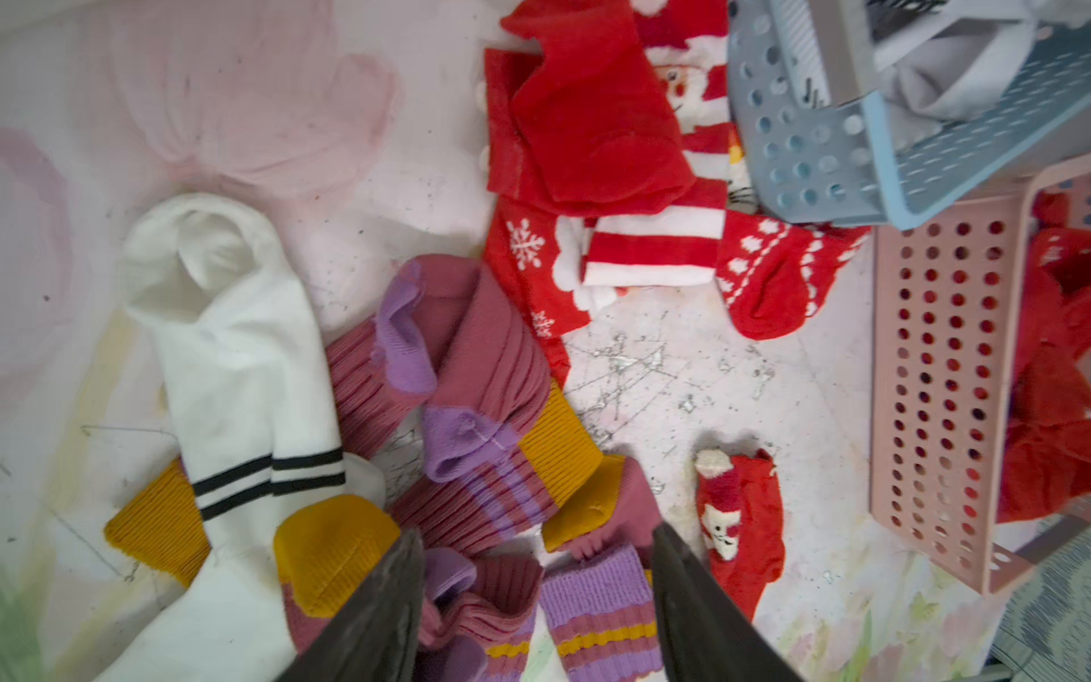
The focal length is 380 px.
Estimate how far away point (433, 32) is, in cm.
18.8
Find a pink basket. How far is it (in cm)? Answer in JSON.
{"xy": [949, 268], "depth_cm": 25.8}
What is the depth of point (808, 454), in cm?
32.2
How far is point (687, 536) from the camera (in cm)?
29.8
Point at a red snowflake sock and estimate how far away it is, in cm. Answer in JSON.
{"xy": [778, 261], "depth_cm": 25.1}
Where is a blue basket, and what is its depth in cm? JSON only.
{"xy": [827, 169], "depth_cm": 20.2}
